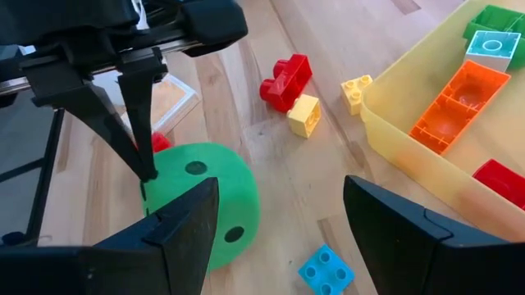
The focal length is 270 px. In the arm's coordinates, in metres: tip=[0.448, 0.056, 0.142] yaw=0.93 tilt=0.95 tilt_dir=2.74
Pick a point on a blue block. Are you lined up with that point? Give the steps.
Blue block: at (326, 270)
Where the gripper would land if it went straight down: (324, 249)
Error right in the picture ≈ -0.001 m
Error up in the picture ≈ -0.016 m
Picture right, in the arm's axes = (cos(yaw), sin(yaw)) = (cos(0.93), sin(0.93)) = (0.598, 0.802)
Picture up, in the arm's axes = (-sin(yaw), cos(yaw)) = (-0.802, 0.598)
Move = error right · picture right + error up · picture up = -0.001 · (0.598, 0.802) + (-0.016) · (-0.802, 0.598) = (0.012, -0.010) m
New position = tip + move = (0.448, 0.056) + (0.012, -0.010) = (0.460, 0.046) m
Distance to move = √(0.012² + (-0.010)²) = 0.016 m
Lined up (within 0.02 m)? 0.016 < 0.02, so yes
